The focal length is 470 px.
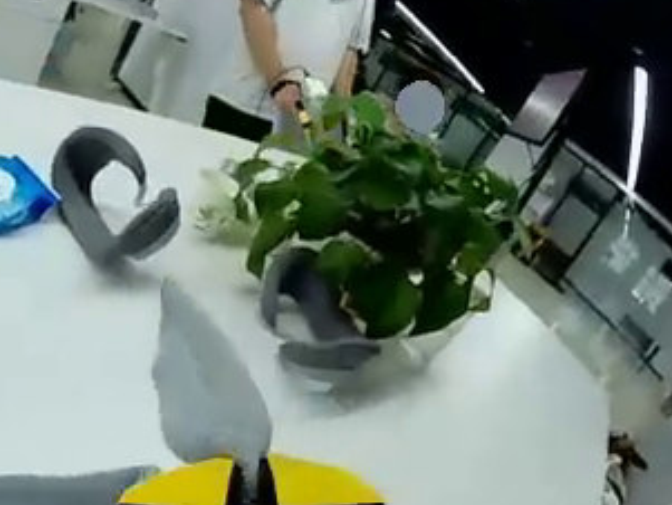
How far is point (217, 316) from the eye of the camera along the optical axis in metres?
0.517

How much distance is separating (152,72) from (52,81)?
29.01 inches

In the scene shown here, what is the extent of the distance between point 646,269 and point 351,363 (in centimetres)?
619.5

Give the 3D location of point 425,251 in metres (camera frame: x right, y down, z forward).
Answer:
(0.102, -0.001, 0.531)

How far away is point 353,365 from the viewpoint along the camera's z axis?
50.5cm

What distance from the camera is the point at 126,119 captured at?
33.42 inches

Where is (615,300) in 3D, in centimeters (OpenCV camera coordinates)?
(367.1, 62.7, 537.7)

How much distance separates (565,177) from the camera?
19.298ft

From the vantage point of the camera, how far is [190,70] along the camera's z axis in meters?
2.717

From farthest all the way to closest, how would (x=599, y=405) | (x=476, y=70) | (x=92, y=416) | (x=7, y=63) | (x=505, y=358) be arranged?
(x=476, y=70), (x=7, y=63), (x=599, y=405), (x=505, y=358), (x=92, y=416)

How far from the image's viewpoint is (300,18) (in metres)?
1.304

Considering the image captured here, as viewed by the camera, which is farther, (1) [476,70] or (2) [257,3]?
(1) [476,70]

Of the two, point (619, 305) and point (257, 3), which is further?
point (619, 305)

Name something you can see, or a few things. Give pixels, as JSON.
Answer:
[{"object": "pale bowl-like pot", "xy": [432, 342]}]

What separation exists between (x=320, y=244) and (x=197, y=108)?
2375 mm

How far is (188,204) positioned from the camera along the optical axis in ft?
2.304

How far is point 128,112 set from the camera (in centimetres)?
89.1

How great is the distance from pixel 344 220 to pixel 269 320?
0.487 ft
